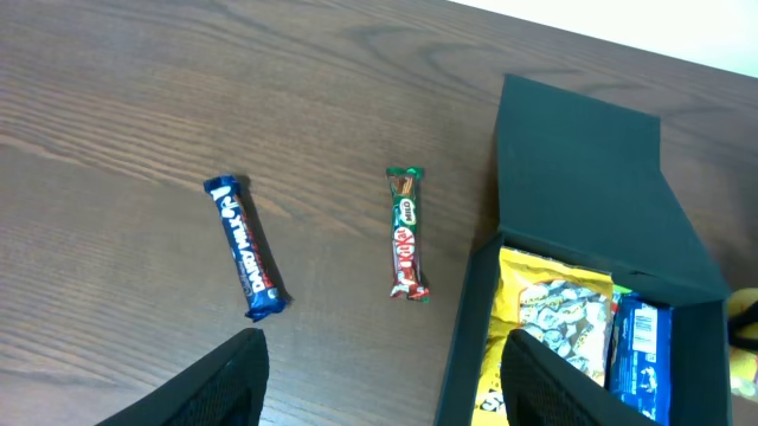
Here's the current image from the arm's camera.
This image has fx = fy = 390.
Facing the camera, which way do I nudge the red-and-green foil snack bar at (404,178) so it gets nearer the blue chocolate bar at (267,303), my left or right?
Right.
Wiping the photo from its right edge toward its left edge, which gets reached sooner, the red-and-green foil snack bar at (404,178) or the blue chocolate bar at (267,303)?
The red-and-green foil snack bar.
